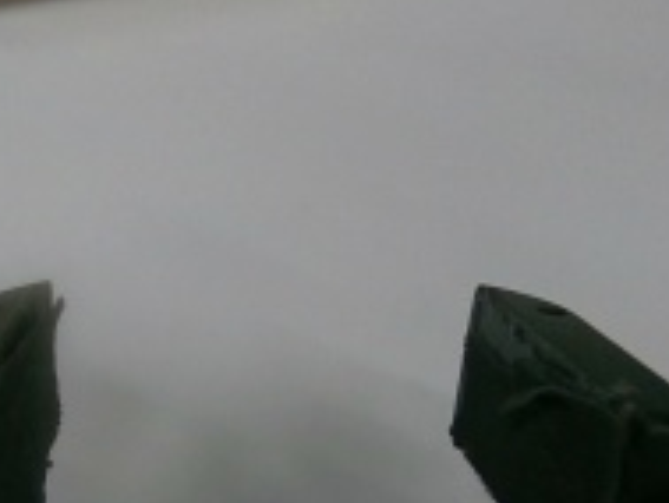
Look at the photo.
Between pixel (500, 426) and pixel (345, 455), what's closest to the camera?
Pixel (500, 426)
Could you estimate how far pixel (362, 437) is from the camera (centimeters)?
15.0 cm
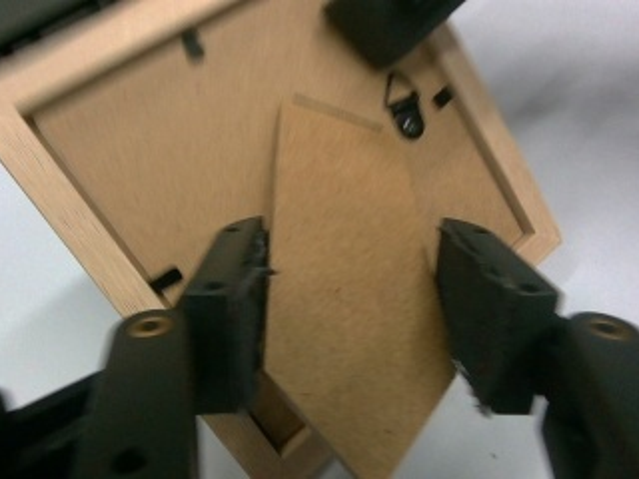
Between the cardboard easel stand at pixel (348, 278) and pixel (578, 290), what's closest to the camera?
The cardboard easel stand at pixel (348, 278)
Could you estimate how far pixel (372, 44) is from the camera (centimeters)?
12.2 cm
